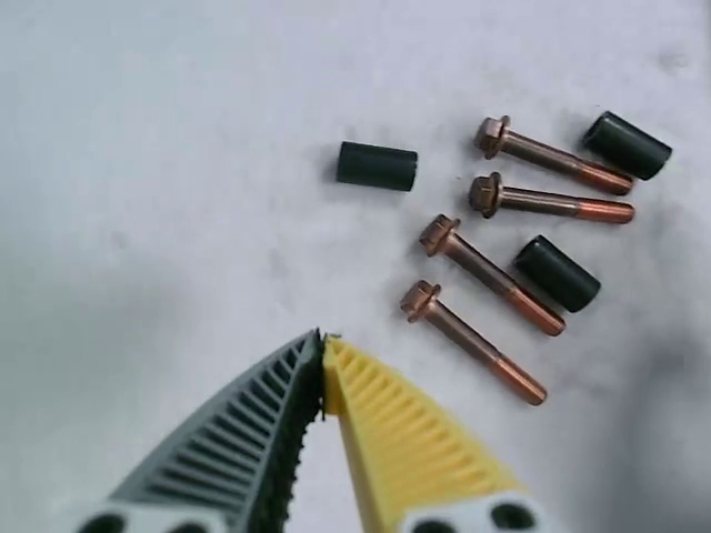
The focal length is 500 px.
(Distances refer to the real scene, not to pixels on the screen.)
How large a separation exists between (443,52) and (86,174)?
0.155 meters

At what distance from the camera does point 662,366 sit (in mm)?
209

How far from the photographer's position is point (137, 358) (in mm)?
199

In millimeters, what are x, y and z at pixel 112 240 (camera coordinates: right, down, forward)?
(-93, -8, 201)

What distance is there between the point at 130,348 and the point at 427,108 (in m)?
0.155

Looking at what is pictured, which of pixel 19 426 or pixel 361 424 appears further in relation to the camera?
pixel 19 426

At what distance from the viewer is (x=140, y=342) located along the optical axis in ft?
0.653

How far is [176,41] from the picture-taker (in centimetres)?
20.8

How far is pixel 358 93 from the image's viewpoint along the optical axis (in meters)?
0.210

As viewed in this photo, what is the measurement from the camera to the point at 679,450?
20.7cm

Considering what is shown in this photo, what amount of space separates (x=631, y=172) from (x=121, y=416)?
22.7 centimetres

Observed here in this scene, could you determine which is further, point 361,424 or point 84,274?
point 84,274

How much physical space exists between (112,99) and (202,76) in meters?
0.037

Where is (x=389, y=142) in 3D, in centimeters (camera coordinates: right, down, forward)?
(1.7, -4.9, 21.0)

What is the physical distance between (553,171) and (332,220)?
3.76 inches

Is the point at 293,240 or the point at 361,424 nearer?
the point at 361,424

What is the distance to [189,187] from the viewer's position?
0.670ft

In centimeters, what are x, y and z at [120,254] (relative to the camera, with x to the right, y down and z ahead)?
(-9.0, -0.3, 20.1)

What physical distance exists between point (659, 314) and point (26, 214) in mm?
260

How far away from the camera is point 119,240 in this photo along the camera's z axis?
0.660 ft

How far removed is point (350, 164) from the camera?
7.77 inches
